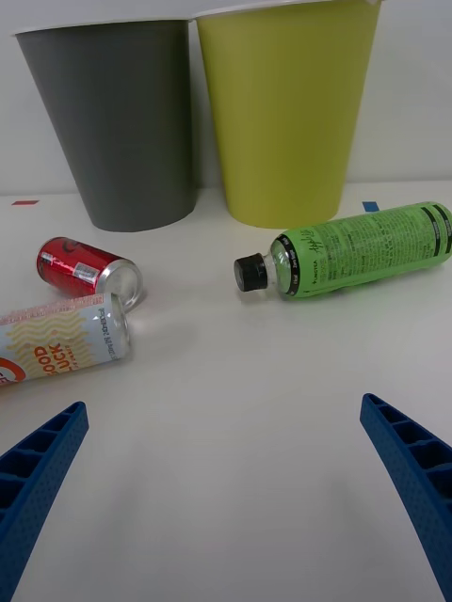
After turning the image 90 degrees clockwise, is the black cap at pixel (253,273) below or above the green bottle at pixel (360,249)?

above

For someone standing behind the camera and looking the same way, is the green bottle at pixel (360,249) to their left or right?

right

